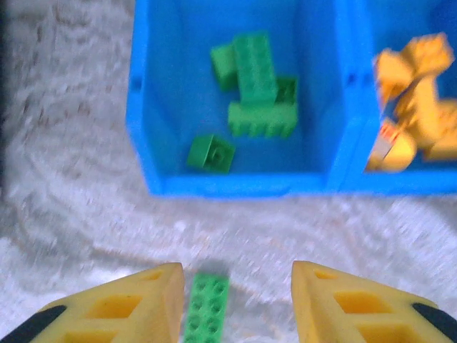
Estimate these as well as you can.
If I push the blue bin at pixel [389, 23] from its left side, will it move toward the centre or away from the centre of the photo? Answer: Away from the centre.
Which side edge, left or right, would the blue bin at pixel [389, 23] leave the frame through if it took the shortest horizontal path out? Answer: Right.
